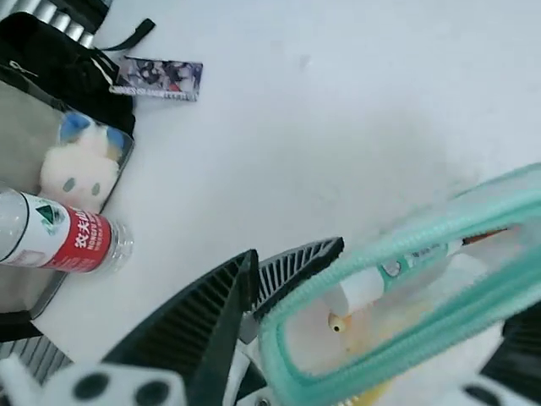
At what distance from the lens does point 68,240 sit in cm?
34.0

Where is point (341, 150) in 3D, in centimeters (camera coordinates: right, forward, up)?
(5.6, 34.1, 4.8)

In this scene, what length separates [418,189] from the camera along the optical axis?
304 mm

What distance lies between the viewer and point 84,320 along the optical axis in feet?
1.374

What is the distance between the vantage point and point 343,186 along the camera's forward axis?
33.1 cm

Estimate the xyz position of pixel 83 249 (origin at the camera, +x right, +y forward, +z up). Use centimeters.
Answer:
(-18.2, 35.5, -4.3)

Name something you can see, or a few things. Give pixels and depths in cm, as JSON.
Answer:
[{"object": "black bag", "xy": [60, 60], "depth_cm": 38.4}, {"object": "small printed card", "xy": [156, 79], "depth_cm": 43.7}, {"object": "pen", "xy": [372, 284], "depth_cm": 16.9}, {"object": "bottle", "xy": [60, 238], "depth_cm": 33.3}]

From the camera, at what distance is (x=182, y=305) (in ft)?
0.347

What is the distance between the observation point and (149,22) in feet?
1.664

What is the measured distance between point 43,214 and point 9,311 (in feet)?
0.597

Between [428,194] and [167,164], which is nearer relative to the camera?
[428,194]

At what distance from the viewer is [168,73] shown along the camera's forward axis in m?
0.439

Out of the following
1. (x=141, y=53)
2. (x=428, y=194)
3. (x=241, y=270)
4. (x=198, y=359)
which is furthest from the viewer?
(x=141, y=53)

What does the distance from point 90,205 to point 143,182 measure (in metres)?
0.060

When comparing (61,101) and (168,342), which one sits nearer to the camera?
(168,342)

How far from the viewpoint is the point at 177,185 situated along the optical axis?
41.3 centimetres

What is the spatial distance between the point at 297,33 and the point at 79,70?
0.749ft

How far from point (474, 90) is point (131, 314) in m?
0.380
